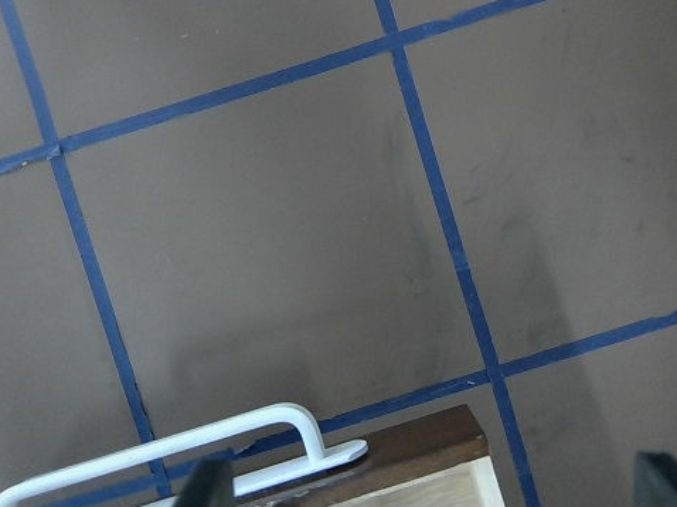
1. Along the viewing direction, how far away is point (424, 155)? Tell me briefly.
44.8 centimeters or so.
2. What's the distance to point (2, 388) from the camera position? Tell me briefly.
Maybe 48.0 centimeters.
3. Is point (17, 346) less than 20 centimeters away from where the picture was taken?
No
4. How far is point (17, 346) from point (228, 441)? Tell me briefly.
It comes to 16.1 centimeters.
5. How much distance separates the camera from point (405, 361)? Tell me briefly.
Roughly 46.2 centimeters.
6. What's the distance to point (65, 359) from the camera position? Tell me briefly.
About 47.5 centimeters.
